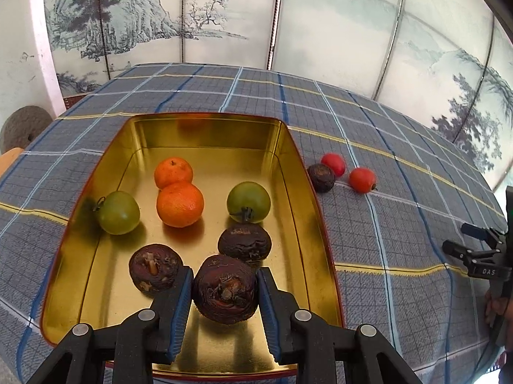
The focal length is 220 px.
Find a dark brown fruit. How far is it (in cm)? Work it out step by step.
Position in the image: (247, 243)
Edge pixels: (223, 232), (269, 250)
Size in the image = sqrt((269 - 223)^2 + (250 - 232)^2) = 49 px
Actual size ≈ 3.6 cm
Distance = focal length * actual size / size in the image = 220 * 3.6 / 49 = 16.2 cm
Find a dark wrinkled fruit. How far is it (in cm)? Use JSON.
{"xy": [225, 294], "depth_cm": 10.1}
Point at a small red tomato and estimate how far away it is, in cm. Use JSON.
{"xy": [334, 161], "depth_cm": 23.1}
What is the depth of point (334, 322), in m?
0.11
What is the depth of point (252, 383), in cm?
11.7
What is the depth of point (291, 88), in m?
0.44
